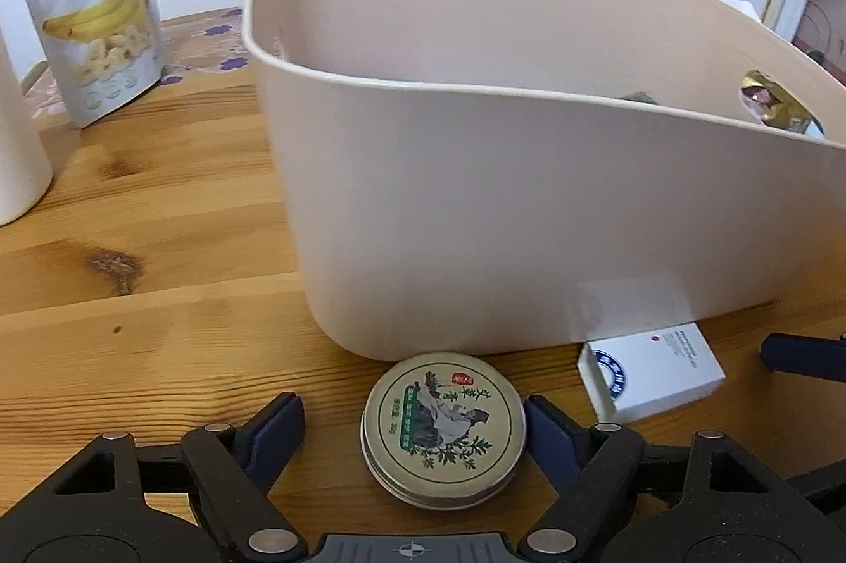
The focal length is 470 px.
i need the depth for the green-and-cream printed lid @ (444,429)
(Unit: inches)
5.2 inches
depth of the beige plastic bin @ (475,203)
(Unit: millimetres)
100 millimetres
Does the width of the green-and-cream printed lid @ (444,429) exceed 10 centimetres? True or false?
False
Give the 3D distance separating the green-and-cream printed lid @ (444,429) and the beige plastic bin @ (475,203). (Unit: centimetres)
6.8 centimetres
